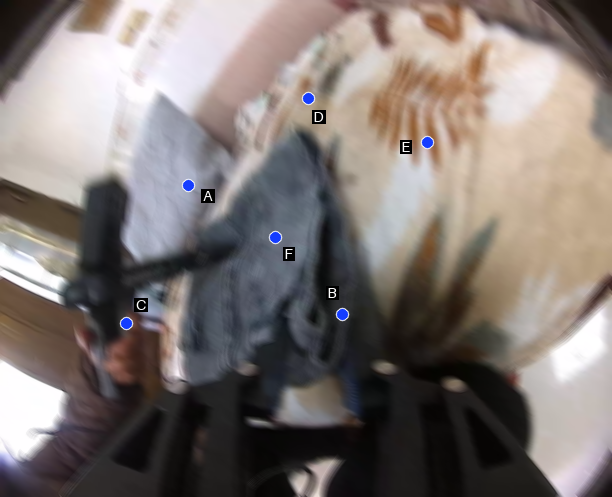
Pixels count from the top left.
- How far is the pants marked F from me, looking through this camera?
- 7.4 inches from the camera.
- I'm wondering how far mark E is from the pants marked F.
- 5.4 inches or so.
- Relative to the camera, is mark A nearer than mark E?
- no
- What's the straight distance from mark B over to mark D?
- Roughly 11.5 inches.
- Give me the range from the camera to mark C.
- 6.3 inches from the camera.
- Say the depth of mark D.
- 10.6 inches or so.
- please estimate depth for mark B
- About 5.1 inches.
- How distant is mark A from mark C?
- About 18.9 inches apart.
